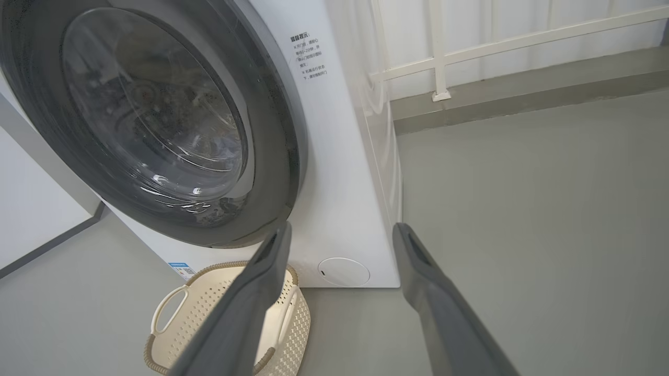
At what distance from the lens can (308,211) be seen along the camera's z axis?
417 mm

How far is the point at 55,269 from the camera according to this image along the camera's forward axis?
103.5 cm

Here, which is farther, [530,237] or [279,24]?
[530,237]

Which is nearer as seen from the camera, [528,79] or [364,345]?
[364,345]

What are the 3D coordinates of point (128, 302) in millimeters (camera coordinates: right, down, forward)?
(-616, 344, 739)

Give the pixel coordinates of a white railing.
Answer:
(439, 58)

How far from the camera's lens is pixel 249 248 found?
0.519 metres

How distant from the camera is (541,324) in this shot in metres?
0.386

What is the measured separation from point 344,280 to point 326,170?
0.266m

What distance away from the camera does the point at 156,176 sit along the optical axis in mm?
464

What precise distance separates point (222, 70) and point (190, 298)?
1.624ft

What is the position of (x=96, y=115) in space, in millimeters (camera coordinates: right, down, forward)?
(-401, -122, 413)

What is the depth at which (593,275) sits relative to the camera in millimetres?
414

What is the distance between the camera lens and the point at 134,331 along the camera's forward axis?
64.5 cm

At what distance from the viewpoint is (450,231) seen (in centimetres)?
58.9

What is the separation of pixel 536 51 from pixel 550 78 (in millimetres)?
119

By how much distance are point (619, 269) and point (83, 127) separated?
0.939 metres

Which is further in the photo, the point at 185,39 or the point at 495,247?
the point at 495,247
